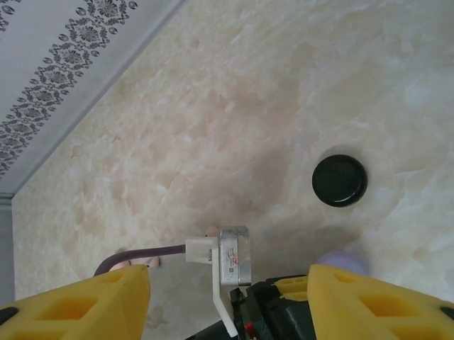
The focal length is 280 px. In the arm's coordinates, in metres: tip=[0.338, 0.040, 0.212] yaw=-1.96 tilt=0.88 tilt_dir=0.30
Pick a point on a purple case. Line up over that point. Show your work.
Purple case: pixel (342, 261)
Spot straight below the gripper: (362, 244)
Gap right in the picture ≈ -0.013 m
Gap up in the picture ≈ -0.014 m
Picture right, in the arm's axes = (cos(yaw), sin(yaw)) = (cos(-1.96), sin(-1.96)) = (-0.379, -0.925)
Picture up, in the arm's axes = (-sin(yaw), cos(yaw)) = (0.925, -0.379)
Move = gap right × picture right + gap up × picture up = -0.013 × (-0.379, -0.925) + (-0.014) × (0.925, -0.379) = (-0.008, 0.017) m
Target = tip + move = (0.338, 0.040) + (-0.008, 0.017) = (0.330, 0.057) m
Length of the move = √((-0.008)² + 0.017²) = 0.019 m
Lined up already (within 0.02 m)? 0.019 < 0.02, so yes
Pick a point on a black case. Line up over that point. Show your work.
Black case: pixel (340, 180)
Spot straight below the gripper: (362, 244)
Gap right in the picture ≈ -0.010 m
Gap up in the picture ≈ 0.056 m
Picture right, in the arm's axes = (cos(yaw), sin(yaw)) = (cos(-1.96), sin(-1.96)) = (-0.379, -0.925)
Picture up, in the arm's axes = (-sin(yaw), cos(yaw)) = (0.925, -0.379)
Move = gap right × picture right + gap up × picture up = -0.010 × (-0.379, -0.925) + 0.056 × (0.925, -0.379) = (0.056, -0.012) m
Target = tip + move = (0.338, 0.040) + (0.056, -0.012) = (0.394, 0.028) m
Length of the move = √(0.056² + (-0.012)²) = 0.057 m
Lined up already (within 0.02 m)? 0.057 ≥ 0.02, so no
